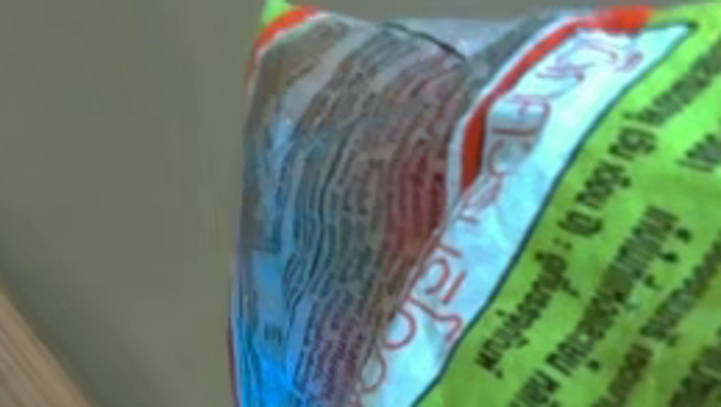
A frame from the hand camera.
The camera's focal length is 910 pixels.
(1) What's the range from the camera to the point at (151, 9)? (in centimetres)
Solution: approximately 23.1 cm
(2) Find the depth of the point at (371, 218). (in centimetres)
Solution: approximately 8.2 cm
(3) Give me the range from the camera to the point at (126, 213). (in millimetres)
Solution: approximately 254 mm
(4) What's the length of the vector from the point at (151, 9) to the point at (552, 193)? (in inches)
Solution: approximately 7.3 in
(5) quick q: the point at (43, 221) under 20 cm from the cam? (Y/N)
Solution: N
